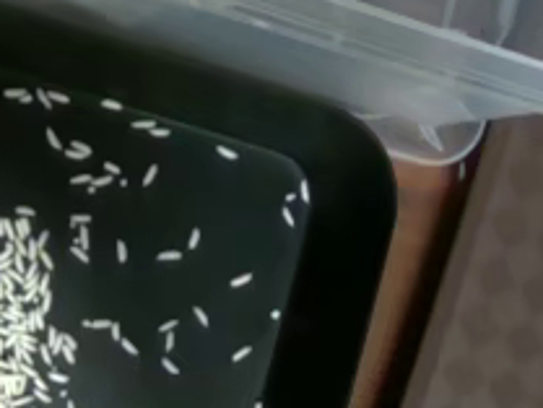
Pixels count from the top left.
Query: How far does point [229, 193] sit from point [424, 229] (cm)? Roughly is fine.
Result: approx. 7 cm
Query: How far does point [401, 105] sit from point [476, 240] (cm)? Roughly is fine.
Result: approx. 7 cm
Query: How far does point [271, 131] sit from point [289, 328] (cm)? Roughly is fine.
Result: approx. 6 cm
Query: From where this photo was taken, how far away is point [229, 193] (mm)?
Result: approx. 264 mm
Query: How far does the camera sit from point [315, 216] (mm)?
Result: approx. 270 mm
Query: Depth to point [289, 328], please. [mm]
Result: approx. 267 mm
